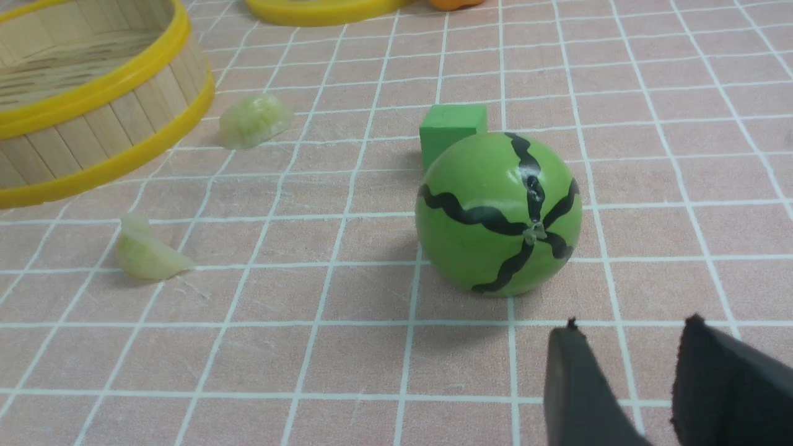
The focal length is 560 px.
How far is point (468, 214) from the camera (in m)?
0.231
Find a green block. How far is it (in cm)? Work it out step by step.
Pixel: (452, 127)
Edges: (420, 145), (480, 105)
Size in the image = √((480 - 420)² + (145 - 105)²) = 72 px
Actual size ≈ 4.4 cm
Depth = focal length · actual size / size in the image = 560 · 4.4 / 72 = 34.2 cm
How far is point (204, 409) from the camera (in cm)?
25.7
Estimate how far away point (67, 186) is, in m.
0.393
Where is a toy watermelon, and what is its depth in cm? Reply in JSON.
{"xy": [498, 214], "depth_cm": 22.8}
